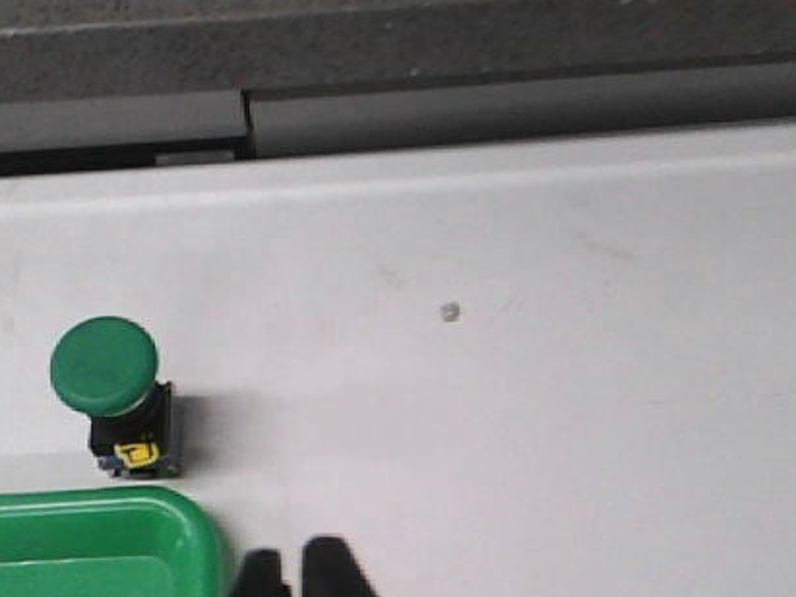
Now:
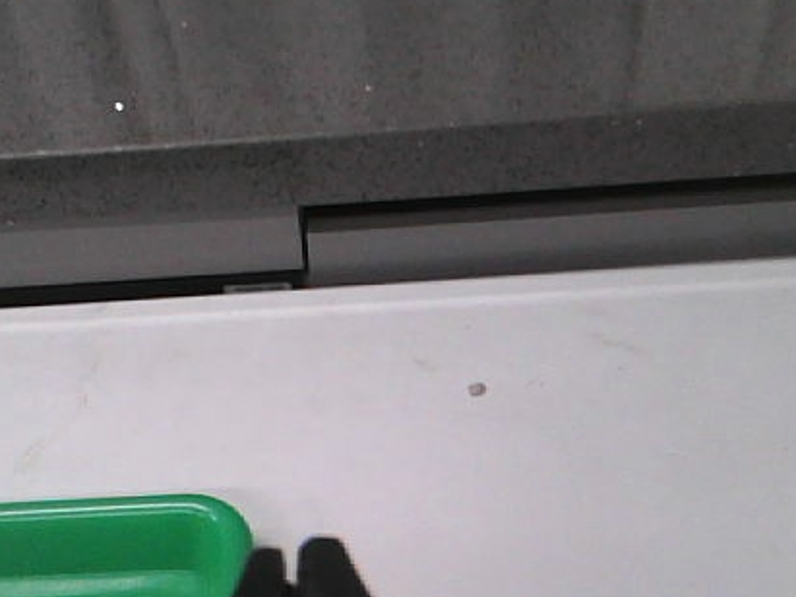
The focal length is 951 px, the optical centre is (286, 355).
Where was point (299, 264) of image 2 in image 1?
[242, 131]
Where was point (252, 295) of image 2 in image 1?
[190, 171]
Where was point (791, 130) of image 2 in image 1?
out of view
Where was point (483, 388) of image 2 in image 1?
[457, 310]
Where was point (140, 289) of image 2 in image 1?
[56, 159]
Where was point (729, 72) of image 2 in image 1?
out of view
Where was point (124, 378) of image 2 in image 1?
[51, 296]
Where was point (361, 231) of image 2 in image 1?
[313, 100]
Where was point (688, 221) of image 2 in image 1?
[691, 83]
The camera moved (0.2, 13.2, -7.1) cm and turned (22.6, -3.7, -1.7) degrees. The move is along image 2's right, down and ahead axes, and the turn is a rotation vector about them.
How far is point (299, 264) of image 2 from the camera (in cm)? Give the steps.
Same point in image 1: (242, 131)
Lens distortion: small
With the camera's turn undone = (242, 131) rotated by (-22.6, 3.7, 1.7) degrees = (305, 511)
Shift in y = 511 - 264 = 247 px
Pixels from centre = 511 - 355 = 156 px
Depth = (focal length * move down - pixels from centre * move ahead) / shift = (951 * 13.2 - 156 * (-7.1)) / 247 = (12553.2 - (-1107.6)) / 247 = 13660.8 / 247 = 55.3 cm
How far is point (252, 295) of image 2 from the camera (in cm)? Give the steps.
Same point in image 1: (190, 171)
Lens distortion: small
With the camera's turn undone = (190, 171) rotated by (-22.6, 3.7, 1.7) degrees = (252, 549)
Shift in y = 549 - 295 = 254 px
Pixels from centre = 549 - 355 = 194 px
Depth = (focal length * move down - pixels from centre * move ahead) / shift = (951 * 13.2 - 194 * (-7.1)) / 254 = (12553.2 - (-1377.4)) / 254 = 13930.6 / 254 = 54.8 cm
